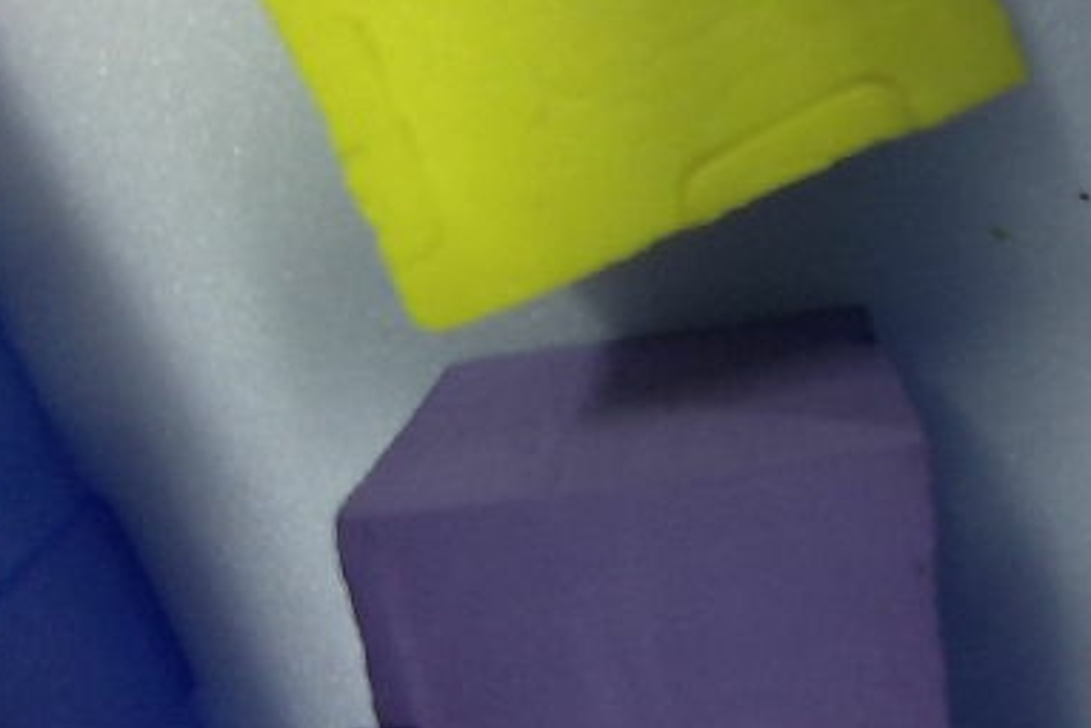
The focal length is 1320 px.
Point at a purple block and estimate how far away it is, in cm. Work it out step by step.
Location: (638, 563)
Opposite edges: (368, 668), (934, 618)
Apparent size = √((934 − 368)² + (668 − 618)²) = 568 px
Actual size ≈ 5.7 cm
Distance = focal length × actual size ÷ apparent size = 1320 × 5.7 ÷ 568 = 13.2 cm
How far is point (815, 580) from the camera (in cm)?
13.1
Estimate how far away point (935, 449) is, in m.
0.19
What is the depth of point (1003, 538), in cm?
19.6
